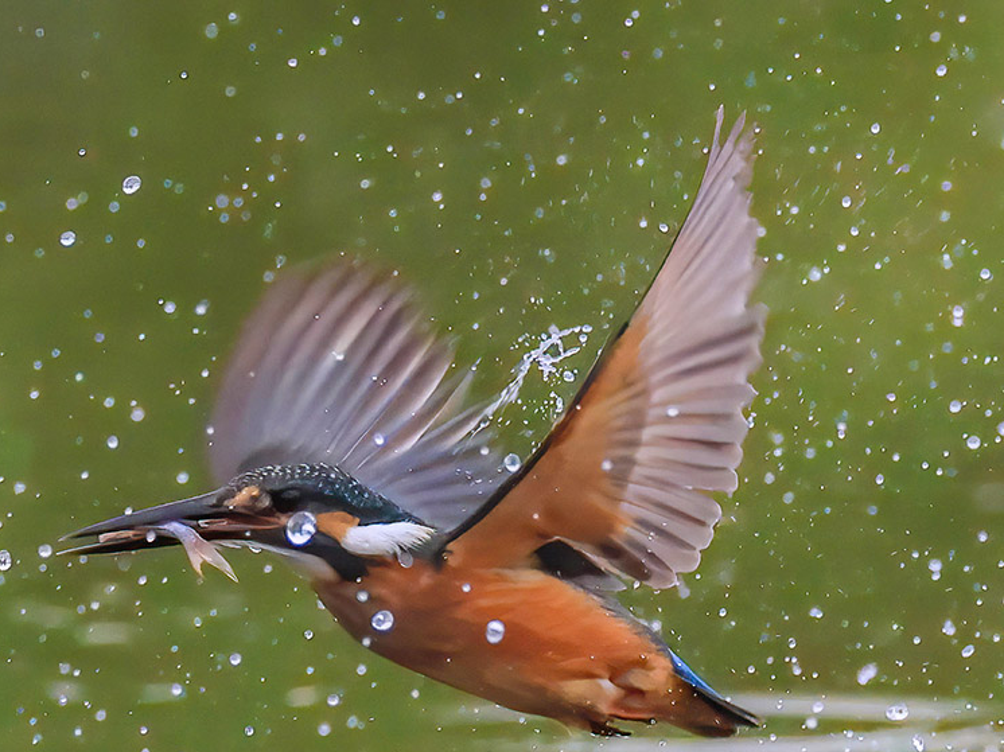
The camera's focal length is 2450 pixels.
Query: For this image, determine the depth of the surface at x=450, y=712. (Unit: centimeters)
Result: The surface at x=450, y=712 sits 69.6 cm from the camera.
Query: Find the distance between the kingfisher near x=482, y=528 and the camera. (Unit: centimeters)
Result: The kingfisher near x=482, y=528 appears at a camera distance of 51.7 cm.
Query: is the surface at x=440, y=454 behind the surface at x=11, y=440 depth-wise
Result: No.
Query: Let me know the depth of the surface at x=578, y=117. (Unit: centimeters)
Result: The depth of the surface at x=578, y=117 is 73.2 cm.
Query: Taking depth into account, what's the distance between the surface at x=450, y=712 and the kingfisher near x=482, y=528? (Unit: centimeters)
Result: A straight line from the surface at x=450, y=712 to the kingfisher near x=482, y=528 would be 18.8 cm long.
